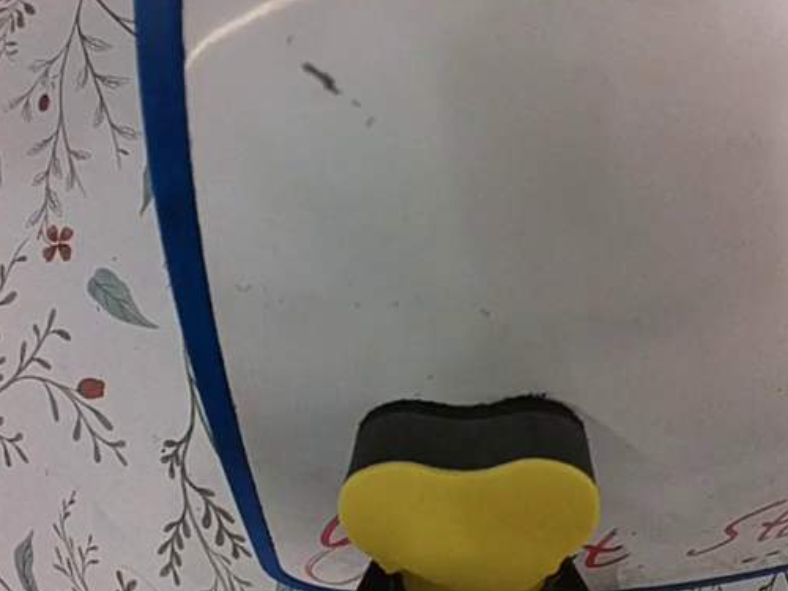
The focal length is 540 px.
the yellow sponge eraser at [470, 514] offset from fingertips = left: 0.1 centimeters, up: 2.7 centimeters, back: 1.1 centimeters
